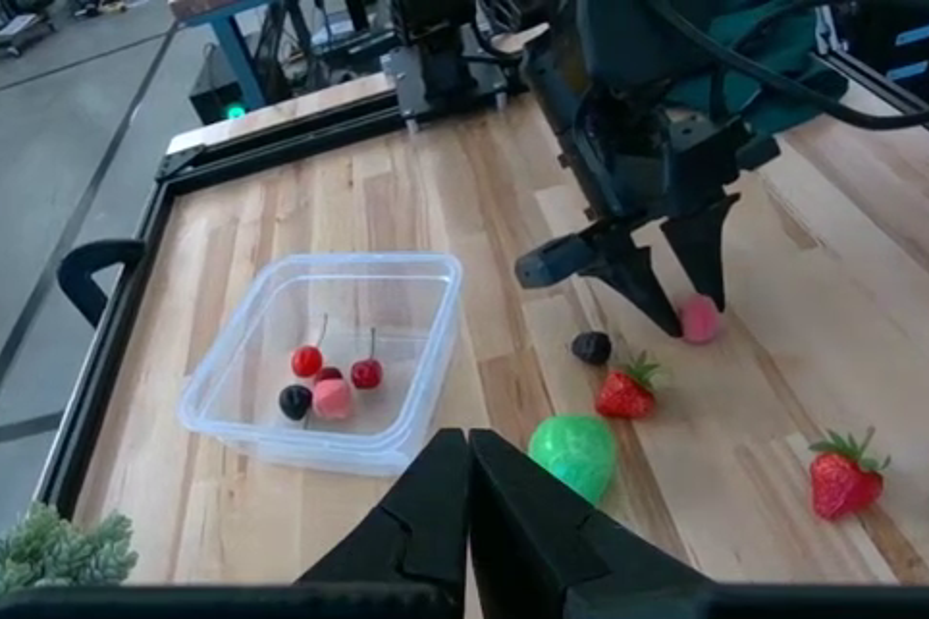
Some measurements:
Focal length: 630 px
Input: I need to know whether the dark berry seen at (588, 348) is less than 20 centimetres from the hand's fingertips.
Output: No.
